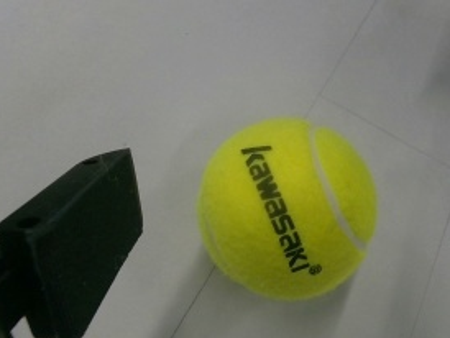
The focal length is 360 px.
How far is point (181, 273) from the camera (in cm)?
15.2
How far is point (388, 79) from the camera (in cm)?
21.8
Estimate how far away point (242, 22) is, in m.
0.214
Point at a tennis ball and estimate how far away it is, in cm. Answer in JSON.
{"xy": [286, 209], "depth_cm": 10.4}
